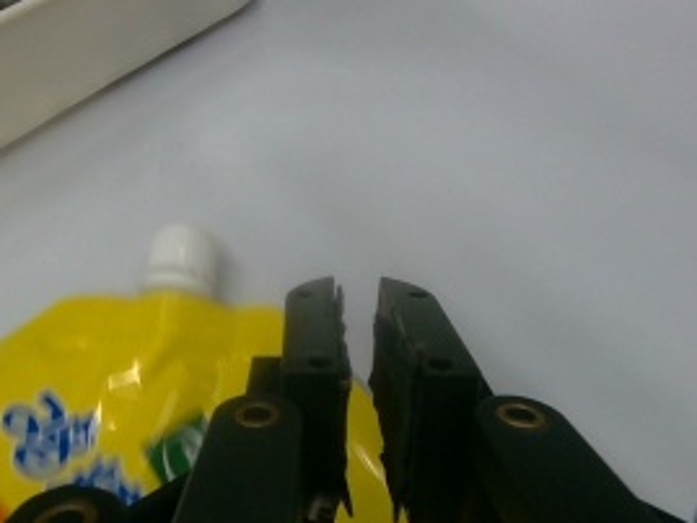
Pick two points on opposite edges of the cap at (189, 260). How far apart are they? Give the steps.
Actual size ≈ 2.3 cm
Edges: (149, 255), (226, 265)
Apparent size = √((226 − 149)² + (265 − 255)²) = 78 px
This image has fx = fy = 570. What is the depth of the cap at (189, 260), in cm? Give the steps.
Depth = focal length × actual size / apparent size = 570 × 2.3 / 78 = 16.8 cm
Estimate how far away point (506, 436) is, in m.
0.067
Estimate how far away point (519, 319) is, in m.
0.163
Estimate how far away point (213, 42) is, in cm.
22.1
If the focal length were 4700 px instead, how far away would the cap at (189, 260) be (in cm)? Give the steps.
Depth = focal length × actual size / apparent size = 4700 × 2.3 / 78 = 138.6 cm
